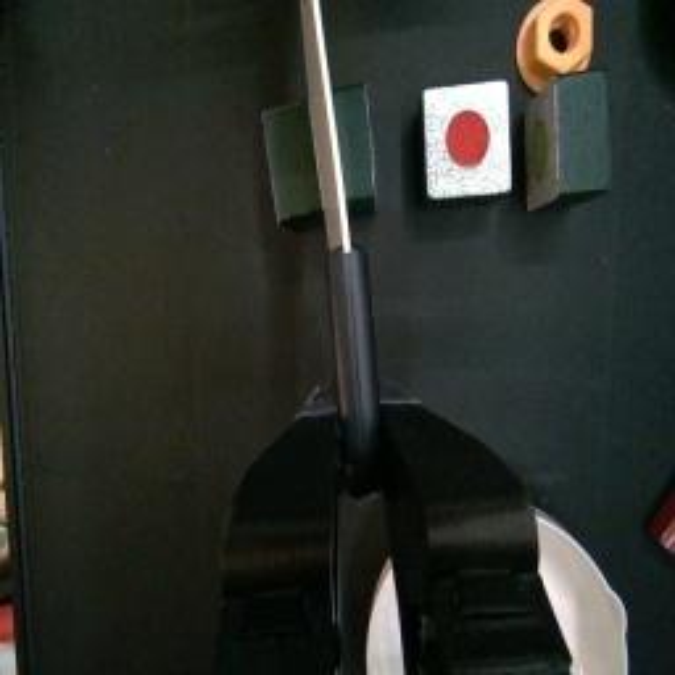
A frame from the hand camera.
What's the camera depth reading for the surface at (x=444, y=352) in centimetres? Tell me briefly.
Somewhere near 19.7cm.
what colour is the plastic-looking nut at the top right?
Orange
How far does the surface at (x=135, y=328) lie from the point of view of this shot in centimetres? Tell me briefly.
Maybe 20.8cm.
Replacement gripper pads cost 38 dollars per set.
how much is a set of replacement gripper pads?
A set costs 38 dollars.
Tell me the distance from the viewpoint to the white bowl at (x=586, y=602). Use centimetres. Answer in a sentence.
The camera is 18.7cm from the white bowl at (x=586, y=602).
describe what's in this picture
A black gripper holds a knife by its handle over a dark surface with a few blocks, an orange nut and part of a white bowl.
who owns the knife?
Can't tell from the photo
